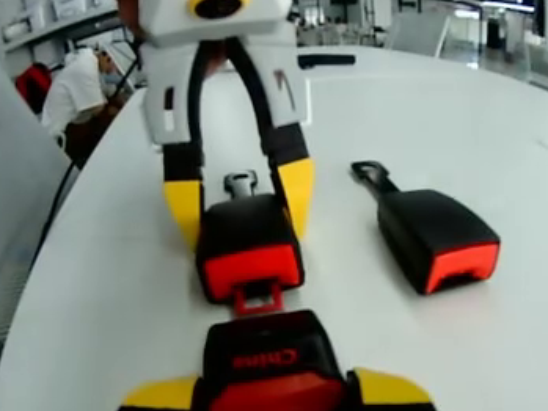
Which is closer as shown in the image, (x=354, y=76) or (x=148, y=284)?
(x=148, y=284)

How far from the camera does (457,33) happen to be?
458.3cm

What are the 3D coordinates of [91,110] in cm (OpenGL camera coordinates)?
(-96.2, 52.6, -153.1)

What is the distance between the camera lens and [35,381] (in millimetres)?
116

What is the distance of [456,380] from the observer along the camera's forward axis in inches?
4.28

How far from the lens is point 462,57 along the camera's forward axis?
4522 millimetres

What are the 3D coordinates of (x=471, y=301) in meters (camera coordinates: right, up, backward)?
(0.103, -0.048, -0.144)

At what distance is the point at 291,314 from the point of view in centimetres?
12.2

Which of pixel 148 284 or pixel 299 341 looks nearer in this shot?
pixel 299 341

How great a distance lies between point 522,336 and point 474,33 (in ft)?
20.748

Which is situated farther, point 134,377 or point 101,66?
point 101,66

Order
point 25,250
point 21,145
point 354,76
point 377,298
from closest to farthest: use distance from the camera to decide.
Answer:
point 377,298 < point 25,250 < point 21,145 < point 354,76

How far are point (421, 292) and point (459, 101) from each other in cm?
49.9

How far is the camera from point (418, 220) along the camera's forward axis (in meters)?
0.159

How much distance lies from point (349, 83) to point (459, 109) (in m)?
0.233

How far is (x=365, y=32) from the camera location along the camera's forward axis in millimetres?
5164

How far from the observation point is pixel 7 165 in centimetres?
24.3

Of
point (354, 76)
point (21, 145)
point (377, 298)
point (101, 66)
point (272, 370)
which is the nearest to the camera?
point (272, 370)

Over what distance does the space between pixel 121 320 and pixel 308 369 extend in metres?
0.107

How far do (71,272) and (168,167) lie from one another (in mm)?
102

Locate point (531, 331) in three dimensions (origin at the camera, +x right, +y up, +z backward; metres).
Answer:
(0.130, -0.059, -0.120)

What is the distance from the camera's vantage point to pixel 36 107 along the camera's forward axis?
1.799 meters

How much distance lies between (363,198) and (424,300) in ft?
0.338
